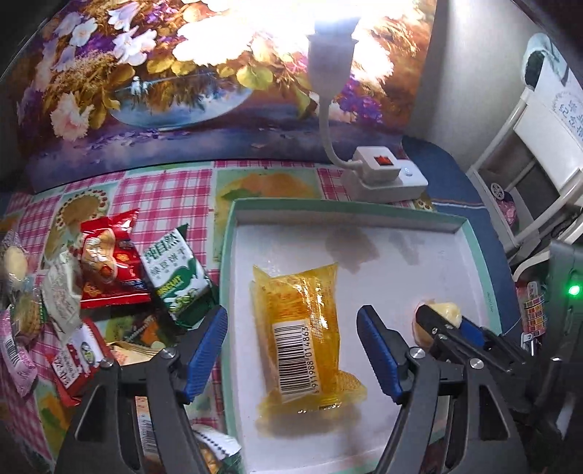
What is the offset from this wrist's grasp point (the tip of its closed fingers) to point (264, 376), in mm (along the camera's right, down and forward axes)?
(-20, 60, 18)

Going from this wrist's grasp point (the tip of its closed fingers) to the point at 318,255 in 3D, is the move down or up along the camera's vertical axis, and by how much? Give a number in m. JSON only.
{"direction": "up", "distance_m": 0.030}

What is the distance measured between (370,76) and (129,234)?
290 mm

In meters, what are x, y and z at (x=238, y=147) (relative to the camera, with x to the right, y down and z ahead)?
(-0.061, -0.119, 0.234)

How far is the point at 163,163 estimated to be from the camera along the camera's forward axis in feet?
0.744

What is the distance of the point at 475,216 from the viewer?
0.289 m

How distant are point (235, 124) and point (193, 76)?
7.6 centimetres

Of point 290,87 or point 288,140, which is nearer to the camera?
point 290,87

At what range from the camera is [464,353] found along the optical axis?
95 millimetres

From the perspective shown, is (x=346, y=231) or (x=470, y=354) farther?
(x=346, y=231)

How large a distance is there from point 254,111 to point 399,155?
0.237 metres

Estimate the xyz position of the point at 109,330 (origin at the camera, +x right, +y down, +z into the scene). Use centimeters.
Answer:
(-16.0, 7.1, 14.0)

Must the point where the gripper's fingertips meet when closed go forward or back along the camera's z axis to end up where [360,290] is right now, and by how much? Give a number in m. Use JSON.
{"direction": "forward", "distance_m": 0.062}

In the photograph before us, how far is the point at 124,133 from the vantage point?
0.182m

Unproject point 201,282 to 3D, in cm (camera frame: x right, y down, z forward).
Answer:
(-6.4, 2.3, 15.1)

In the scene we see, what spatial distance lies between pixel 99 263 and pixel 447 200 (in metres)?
0.444

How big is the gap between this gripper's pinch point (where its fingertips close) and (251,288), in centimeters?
5.9

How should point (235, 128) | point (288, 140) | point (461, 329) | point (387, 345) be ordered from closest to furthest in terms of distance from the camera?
point (387, 345)
point (461, 329)
point (235, 128)
point (288, 140)

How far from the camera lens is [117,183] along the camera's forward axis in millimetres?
207

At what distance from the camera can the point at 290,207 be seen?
0.198 m

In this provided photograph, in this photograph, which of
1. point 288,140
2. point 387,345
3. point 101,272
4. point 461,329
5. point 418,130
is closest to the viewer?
point 387,345

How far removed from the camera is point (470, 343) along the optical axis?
102 millimetres

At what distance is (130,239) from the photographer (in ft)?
0.503

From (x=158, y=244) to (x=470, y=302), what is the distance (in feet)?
1.123

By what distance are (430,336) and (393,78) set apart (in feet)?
0.915

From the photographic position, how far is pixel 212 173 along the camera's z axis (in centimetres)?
23.3

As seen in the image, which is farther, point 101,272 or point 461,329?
point 461,329
